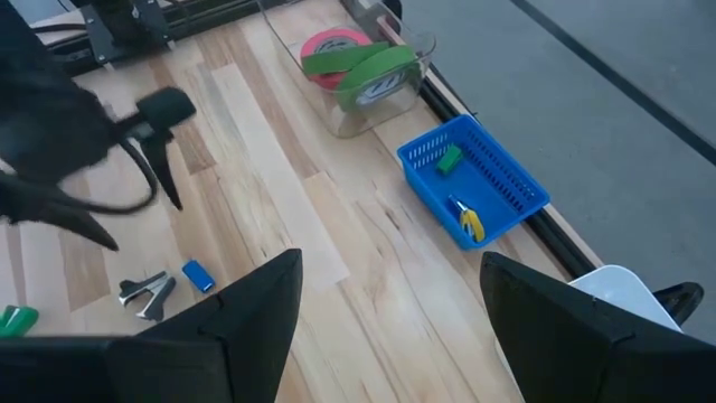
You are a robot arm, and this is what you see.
Camera distance of the surface at (132,214), in millimetres?
=> 476 mm
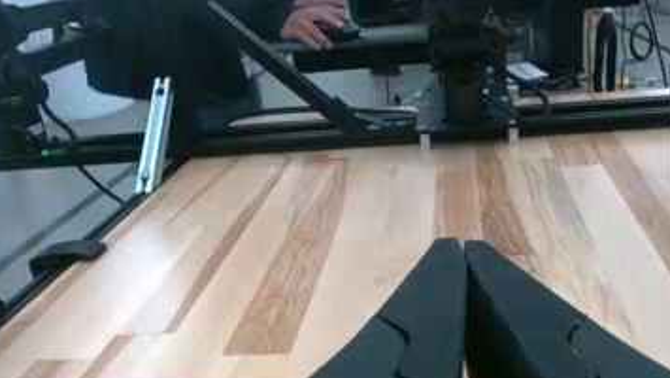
Camera distance of the surface at (561,171), in millimetres?
=> 618 mm
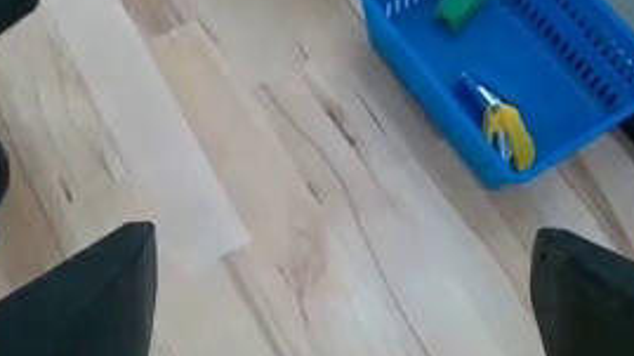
Camera distance of the surface at (74,262), in millimetres?
=> 90 mm
